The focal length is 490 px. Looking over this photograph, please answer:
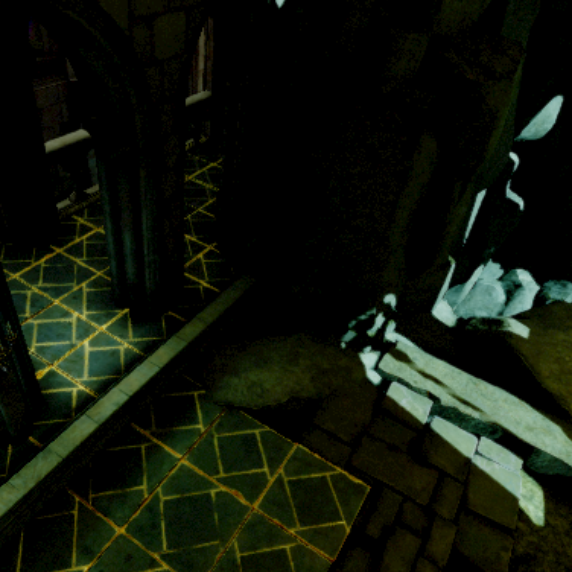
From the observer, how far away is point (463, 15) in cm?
773

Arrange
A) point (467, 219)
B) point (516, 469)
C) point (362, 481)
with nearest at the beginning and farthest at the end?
point (362, 481)
point (516, 469)
point (467, 219)

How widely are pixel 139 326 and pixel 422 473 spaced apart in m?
4.76

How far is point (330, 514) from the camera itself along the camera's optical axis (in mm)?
6084

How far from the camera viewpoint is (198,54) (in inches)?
905

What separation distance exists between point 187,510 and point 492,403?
493 centimetres

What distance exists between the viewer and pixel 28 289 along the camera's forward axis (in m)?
7.88

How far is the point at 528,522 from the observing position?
6678 mm

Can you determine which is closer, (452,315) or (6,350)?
(6,350)

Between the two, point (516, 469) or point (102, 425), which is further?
point (516, 469)

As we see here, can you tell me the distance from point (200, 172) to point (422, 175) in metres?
5.92

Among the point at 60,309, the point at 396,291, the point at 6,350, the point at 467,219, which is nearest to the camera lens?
the point at 6,350

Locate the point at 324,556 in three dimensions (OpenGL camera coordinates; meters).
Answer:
(0.45, -3.22, -5.69)

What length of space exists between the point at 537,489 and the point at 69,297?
7.81m

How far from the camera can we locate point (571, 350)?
8.67 m

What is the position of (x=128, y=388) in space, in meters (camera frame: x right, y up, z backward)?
(-2.18, -1.43, -6.53)

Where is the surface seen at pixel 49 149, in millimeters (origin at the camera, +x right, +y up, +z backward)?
(-4399, 2502, -8879)

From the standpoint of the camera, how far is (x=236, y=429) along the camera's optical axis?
6833 mm

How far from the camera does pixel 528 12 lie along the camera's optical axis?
1010cm

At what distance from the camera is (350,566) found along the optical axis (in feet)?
18.7

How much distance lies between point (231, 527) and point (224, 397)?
74.0 inches

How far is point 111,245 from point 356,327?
4.19 meters

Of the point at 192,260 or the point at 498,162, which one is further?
the point at 498,162
